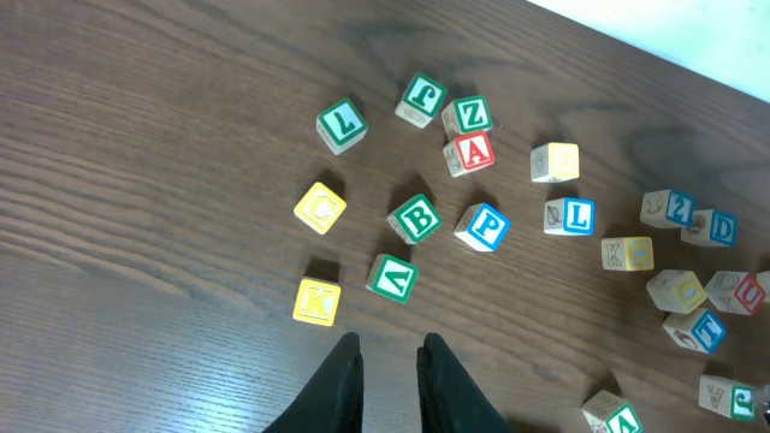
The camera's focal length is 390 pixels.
From the camera's view, compared with the red-faced cube at pixel (x=469, y=155), is the yellow cube at pixel (x=319, y=208) right or left?

left

From this view, does the yellow cube at pixel (x=319, y=208) appear wider than 2 in? (Y/N)

N

Toward the yellow cube at pixel (x=319, y=208), does the green-faced cube at pixel (x=341, y=124) need to move up or down in the image?

down

Which direction, right or left, would a robot push the green-faced cube at pixel (x=341, y=124) to get it to the red-faced cube at pixel (x=469, y=155)?

right

Would a 3 in gap between the fingers be wide enough for the red-faced cube at pixel (x=469, y=155)? (Y/N)

Y

